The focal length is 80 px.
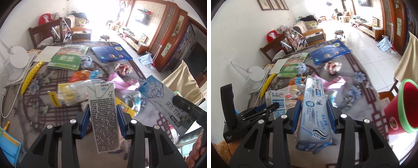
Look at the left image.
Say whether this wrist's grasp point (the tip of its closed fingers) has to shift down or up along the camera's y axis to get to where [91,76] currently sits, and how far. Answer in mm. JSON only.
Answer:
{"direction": "up", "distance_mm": 73}

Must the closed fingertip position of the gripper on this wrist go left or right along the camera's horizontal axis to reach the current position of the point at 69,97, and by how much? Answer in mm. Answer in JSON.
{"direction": "left", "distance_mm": 88}

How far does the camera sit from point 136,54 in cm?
230.9

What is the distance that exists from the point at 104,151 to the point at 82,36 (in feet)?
7.079

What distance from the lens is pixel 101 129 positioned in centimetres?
10.0

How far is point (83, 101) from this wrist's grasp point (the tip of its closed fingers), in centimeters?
9.6

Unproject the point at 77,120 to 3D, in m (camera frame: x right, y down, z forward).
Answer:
(-0.029, 0.038, 0.082)

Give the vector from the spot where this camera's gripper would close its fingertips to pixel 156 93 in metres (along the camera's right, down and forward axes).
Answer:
(0.110, -0.021, 0.009)

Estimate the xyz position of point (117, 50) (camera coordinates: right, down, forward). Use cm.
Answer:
(10.5, -27.1, 54.5)

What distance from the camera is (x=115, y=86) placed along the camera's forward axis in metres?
0.313

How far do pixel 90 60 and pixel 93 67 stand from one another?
0.153 feet

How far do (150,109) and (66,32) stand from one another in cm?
175.5

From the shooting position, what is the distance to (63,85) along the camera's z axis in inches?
9.75

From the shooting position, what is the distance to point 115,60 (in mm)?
469

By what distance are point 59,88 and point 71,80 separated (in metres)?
0.068

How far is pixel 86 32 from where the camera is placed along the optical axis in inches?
67.69

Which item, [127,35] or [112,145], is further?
[127,35]

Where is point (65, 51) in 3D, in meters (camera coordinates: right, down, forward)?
(-0.242, -0.232, 0.430)

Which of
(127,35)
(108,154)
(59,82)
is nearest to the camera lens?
(108,154)

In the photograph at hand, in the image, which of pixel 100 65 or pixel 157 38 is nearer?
pixel 100 65

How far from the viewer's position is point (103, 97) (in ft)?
0.352

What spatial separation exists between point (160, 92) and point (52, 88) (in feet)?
1.188

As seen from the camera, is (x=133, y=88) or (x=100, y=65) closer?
(x=133, y=88)

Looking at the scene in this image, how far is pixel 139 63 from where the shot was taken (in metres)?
1.989

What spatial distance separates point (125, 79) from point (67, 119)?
1.049 feet

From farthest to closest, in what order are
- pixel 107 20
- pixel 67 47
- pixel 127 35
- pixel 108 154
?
pixel 107 20
pixel 127 35
pixel 67 47
pixel 108 154

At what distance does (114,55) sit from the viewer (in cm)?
49.0
